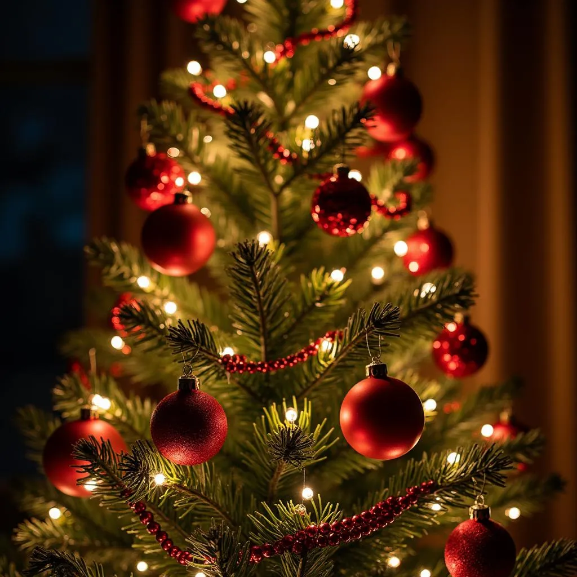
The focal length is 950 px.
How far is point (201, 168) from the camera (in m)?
0.91
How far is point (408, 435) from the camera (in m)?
0.69
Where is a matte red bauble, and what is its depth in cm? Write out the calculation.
Position in the image: (382, 416)
Edge pixels: (370, 365), (390, 458)
Size in pixels = sqrt((390 - 370)**2 + (458 - 365)**2) = 95 px
Physical size ~ 7.0 cm
Depth = focal length * physical size / size in pixels = 950 * 7.0 / 95 = 70.0 cm
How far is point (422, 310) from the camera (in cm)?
79.8
